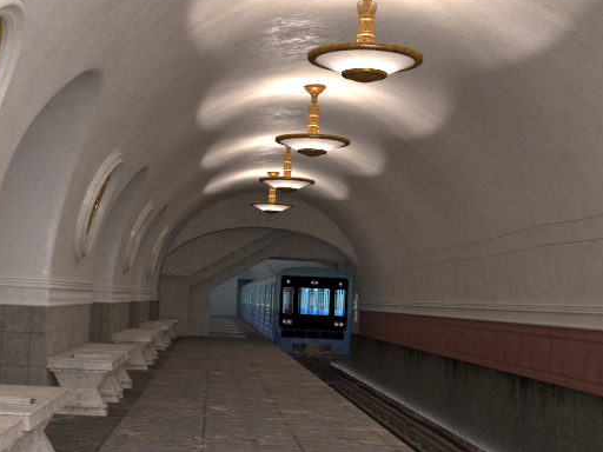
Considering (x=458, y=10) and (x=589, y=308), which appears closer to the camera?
(x=458, y=10)

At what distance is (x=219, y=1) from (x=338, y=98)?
5.91m

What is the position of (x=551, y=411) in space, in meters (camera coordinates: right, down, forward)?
(3.04, 2.26, 12.92)

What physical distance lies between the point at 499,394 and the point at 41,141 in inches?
338

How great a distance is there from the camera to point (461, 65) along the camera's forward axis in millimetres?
11250

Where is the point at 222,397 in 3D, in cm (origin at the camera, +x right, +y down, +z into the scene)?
(-91, 195, 1187)

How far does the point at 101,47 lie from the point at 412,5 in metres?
3.49

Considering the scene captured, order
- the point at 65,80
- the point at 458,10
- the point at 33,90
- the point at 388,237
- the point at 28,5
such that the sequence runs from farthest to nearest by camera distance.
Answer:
the point at 388,237
the point at 458,10
the point at 65,80
the point at 33,90
the point at 28,5

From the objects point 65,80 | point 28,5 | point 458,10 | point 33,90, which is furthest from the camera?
point 458,10

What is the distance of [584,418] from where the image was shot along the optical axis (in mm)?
11801

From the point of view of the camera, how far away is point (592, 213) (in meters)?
11.0

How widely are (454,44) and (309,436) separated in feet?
14.2

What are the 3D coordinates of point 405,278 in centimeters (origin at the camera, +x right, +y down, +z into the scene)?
(219, 110, 2212)

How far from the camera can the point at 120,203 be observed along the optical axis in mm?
15104

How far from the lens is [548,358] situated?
12.8 m

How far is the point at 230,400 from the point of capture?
11509 mm

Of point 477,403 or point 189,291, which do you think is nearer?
point 477,403

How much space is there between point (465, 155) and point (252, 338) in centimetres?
1703

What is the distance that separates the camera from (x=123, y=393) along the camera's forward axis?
460 inches

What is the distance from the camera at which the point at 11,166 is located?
9.26m

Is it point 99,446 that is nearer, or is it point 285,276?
point 99,446

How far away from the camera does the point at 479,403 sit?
16296mm

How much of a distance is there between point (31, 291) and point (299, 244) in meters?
21.5
